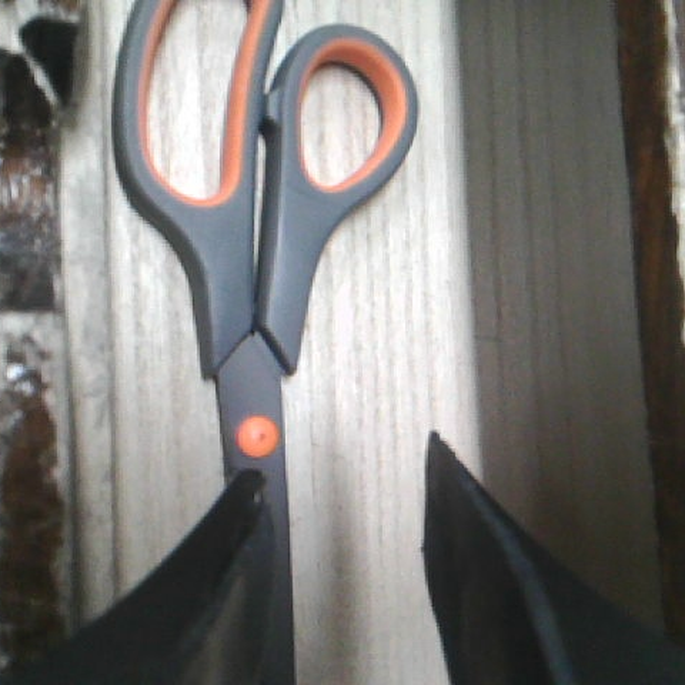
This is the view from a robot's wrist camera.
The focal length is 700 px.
I want to touch the scissors at (x=250, y=306). How should I move, in my own frame? Reply in plain English.
Answer:
25mm to the left, 16mm up and 61mm forward to reach the scissors at (x=250, y=306).
